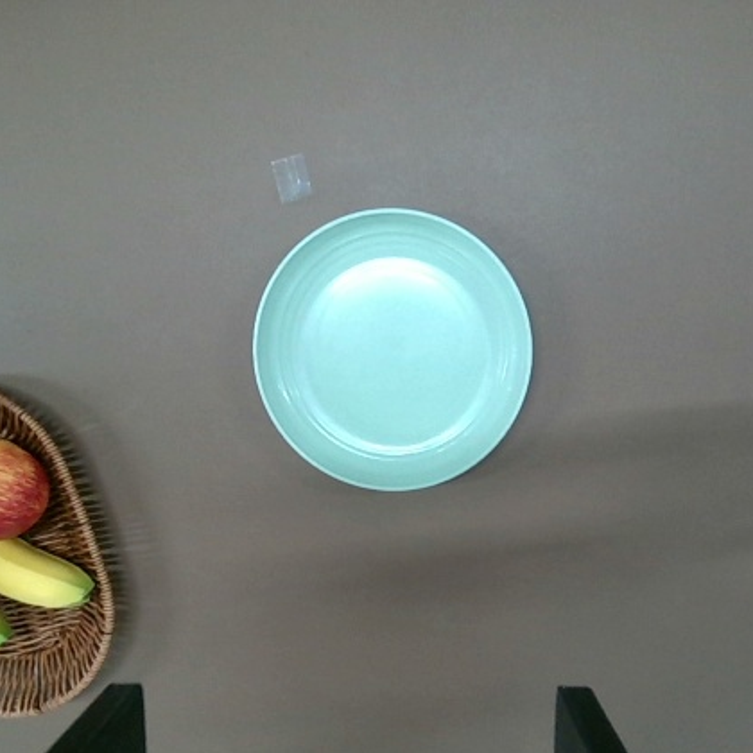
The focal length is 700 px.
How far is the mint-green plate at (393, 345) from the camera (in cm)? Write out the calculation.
True size ≈ 19.7 cm
Edges: (392, 210), (392, 490)
Size in pixels = 490 - 210 = 280 px
Depth = focal length · true size / size in pixels = 700 · 19.7 / 280 = 49.2 cm
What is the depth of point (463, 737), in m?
0.565
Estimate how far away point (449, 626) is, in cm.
54.8
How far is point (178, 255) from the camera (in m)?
0.511
